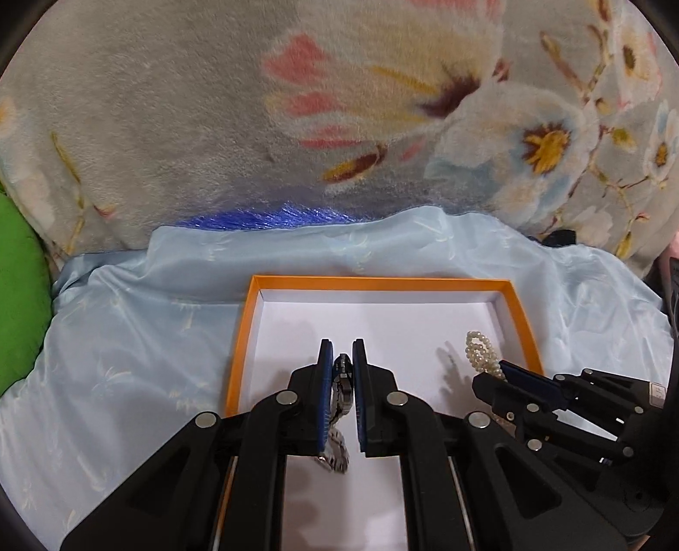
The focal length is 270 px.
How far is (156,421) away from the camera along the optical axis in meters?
0.139

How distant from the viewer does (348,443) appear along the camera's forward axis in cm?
14.0

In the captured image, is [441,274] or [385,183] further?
[385,183]

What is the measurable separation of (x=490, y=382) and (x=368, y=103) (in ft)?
0.669

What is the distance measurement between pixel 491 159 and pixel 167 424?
34.9 centimetres

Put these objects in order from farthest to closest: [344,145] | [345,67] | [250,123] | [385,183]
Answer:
[385,183] > [344,145] > [250,123] > [345,67]

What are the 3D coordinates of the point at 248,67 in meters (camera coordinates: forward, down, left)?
(0.133, -0.143, 0.063)

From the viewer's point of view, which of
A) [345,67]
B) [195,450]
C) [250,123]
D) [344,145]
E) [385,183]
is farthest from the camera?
[385,183]

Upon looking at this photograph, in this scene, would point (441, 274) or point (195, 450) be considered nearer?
point (195, 450)

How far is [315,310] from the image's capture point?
0.655 ft

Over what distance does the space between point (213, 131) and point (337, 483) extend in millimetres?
260

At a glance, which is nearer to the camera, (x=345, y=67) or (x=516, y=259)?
(x=345, y=67)

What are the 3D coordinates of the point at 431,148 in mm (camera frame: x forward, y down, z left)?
(200, -109, -79)

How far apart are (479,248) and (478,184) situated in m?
0.068

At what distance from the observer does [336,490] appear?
0.120m

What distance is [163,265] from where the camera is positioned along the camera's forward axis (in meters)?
0.190

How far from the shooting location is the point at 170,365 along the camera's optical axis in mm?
170

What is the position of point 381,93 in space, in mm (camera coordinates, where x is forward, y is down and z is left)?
(159, -132, -30)

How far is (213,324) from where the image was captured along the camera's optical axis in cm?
19.6

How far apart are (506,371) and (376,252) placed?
0.122 meters

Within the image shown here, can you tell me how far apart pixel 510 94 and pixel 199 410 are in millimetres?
348

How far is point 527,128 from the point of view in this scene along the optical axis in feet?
0.557

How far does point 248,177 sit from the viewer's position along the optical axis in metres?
0.210
